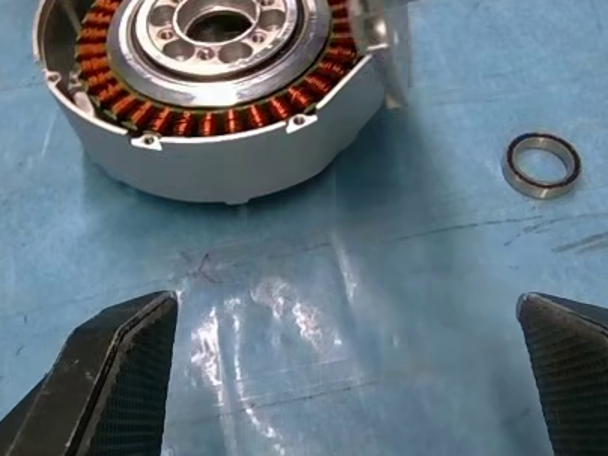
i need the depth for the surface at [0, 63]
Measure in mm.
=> Roughly 197 mm.
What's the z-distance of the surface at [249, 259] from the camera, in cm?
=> Depth: 15.3 cm.
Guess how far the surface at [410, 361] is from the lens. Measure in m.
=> That's 0.137 m.
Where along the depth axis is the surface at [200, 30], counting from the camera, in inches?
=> Roughly 6.5 in.
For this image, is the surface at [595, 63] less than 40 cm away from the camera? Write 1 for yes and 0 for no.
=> 1
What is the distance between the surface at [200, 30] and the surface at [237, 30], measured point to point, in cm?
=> Around 1.0 cm.
